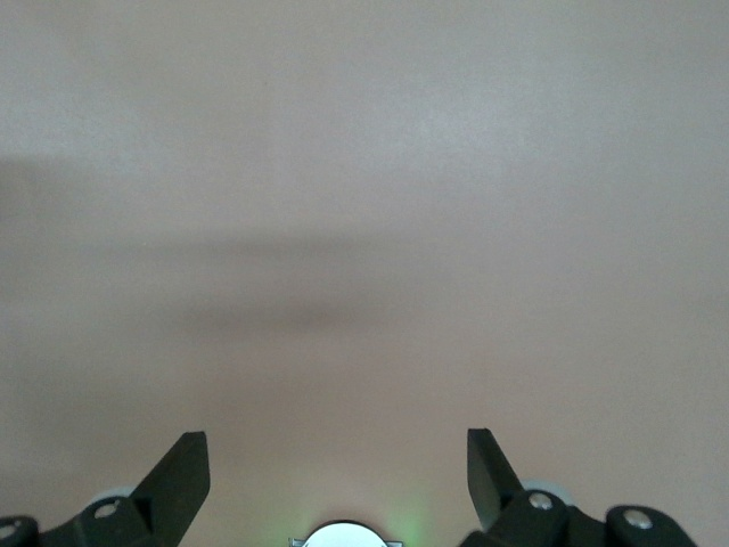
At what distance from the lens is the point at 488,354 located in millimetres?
644

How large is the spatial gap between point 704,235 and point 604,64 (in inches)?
10.53

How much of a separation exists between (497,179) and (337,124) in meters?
0.22

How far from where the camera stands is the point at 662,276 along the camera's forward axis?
1.988ft

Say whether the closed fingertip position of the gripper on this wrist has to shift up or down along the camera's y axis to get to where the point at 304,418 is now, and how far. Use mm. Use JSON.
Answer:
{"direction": "down", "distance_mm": 162}

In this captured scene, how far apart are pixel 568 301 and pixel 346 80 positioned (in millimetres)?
427

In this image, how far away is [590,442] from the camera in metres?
0.67

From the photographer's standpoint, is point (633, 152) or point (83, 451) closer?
point (633, 152)

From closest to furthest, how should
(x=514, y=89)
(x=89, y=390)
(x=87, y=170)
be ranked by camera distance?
1. (x=514, y=89)
2. (x=87, y=170)
3. (x=89, y=390)

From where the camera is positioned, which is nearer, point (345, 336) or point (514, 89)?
point (514, 89)

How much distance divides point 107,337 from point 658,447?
0.85 meters

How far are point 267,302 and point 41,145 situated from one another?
374mm

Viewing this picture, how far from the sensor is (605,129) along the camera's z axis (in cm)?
56.4

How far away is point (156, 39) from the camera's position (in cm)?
56.1

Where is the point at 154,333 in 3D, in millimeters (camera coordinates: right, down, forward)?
(-318, 87, 655)

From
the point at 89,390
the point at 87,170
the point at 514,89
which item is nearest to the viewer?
the point at 514,89

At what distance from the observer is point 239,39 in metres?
0.56

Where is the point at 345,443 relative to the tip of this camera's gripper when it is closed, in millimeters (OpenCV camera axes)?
(-23, 203, 523)

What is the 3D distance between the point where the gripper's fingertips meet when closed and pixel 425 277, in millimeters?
469

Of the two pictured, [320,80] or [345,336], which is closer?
[320,80]

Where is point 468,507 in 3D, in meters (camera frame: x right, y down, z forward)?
(0.163, 0.374, 0.704)

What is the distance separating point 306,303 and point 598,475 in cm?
52.5

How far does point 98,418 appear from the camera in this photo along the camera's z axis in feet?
2.26

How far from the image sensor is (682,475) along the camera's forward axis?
67.4 cm

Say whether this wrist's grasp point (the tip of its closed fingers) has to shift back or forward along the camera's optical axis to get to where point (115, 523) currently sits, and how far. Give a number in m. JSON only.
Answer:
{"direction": "back", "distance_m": 0.064}

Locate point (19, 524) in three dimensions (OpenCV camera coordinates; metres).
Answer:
(-0.078, 0.056, 0.098)

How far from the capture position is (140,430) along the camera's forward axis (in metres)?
0.69
